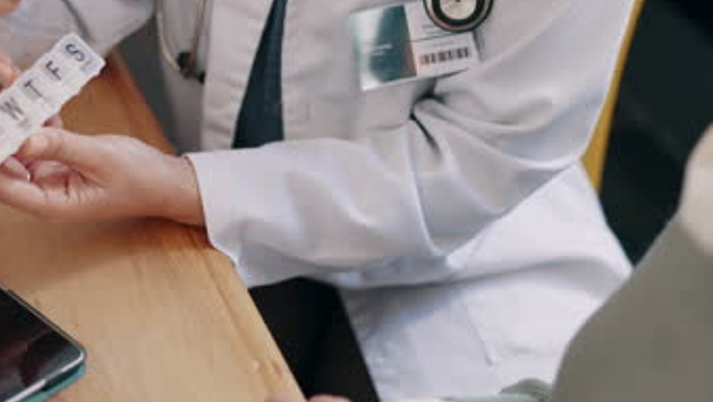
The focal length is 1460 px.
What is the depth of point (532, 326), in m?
1.089
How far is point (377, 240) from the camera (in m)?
1.014
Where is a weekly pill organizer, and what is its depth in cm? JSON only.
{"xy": [7, 121], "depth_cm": 87.7}
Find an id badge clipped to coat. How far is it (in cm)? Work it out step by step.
Pixel: (405, 45)
Opposite edges: (350, 39), (477, 53)
Size in the image = sqrt((477 - 350)^2 + (53 - 39)^2) = 128 px
Physical size: about 9.0 cm
Distance = focal length * physical size / size in the image = 1460 * 9.0 / 128 = 102.7 cm
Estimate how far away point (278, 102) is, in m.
1.100
